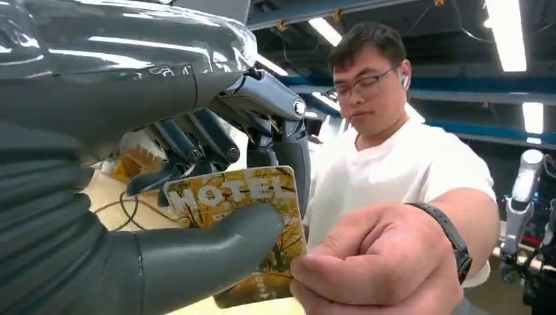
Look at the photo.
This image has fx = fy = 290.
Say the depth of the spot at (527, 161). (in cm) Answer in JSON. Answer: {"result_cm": 154.1}
